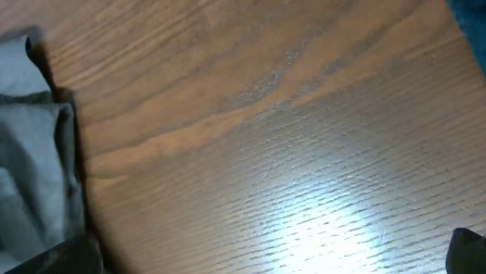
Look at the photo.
sensor-to-grey cloth located at 5,206 distance: 30.2 cm.
the grey cloth located at 5,206 left or right of hand: Left.
